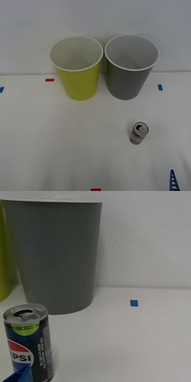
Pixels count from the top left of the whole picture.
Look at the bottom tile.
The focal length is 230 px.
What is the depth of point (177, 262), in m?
0.626
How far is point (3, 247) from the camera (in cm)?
51.7
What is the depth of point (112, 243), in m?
0.602
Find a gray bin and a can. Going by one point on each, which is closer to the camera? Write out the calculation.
Gray bin: at (57, 256), depth ≈ 42.9 cm
Can: at (28, 345), depth ≈ 27.0 cm
Comparison: 27.0 < 42.9
Answer: can
